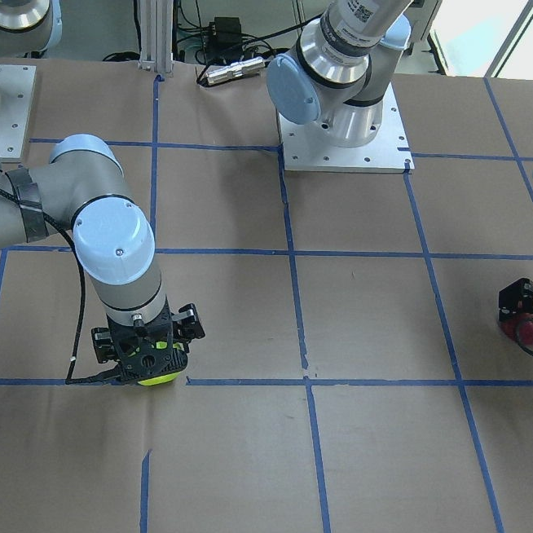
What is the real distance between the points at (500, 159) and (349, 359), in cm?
55.9
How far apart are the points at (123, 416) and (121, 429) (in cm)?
2.0
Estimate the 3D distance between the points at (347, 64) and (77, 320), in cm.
56.7
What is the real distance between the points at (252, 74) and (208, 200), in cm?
34.9
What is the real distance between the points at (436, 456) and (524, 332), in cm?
25.0
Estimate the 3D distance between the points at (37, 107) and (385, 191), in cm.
69.3
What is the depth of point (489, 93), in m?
1.21
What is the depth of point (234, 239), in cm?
99.1
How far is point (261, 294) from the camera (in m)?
0.94
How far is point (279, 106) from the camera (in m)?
0.96
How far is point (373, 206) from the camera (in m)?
1.04
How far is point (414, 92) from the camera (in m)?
1.20
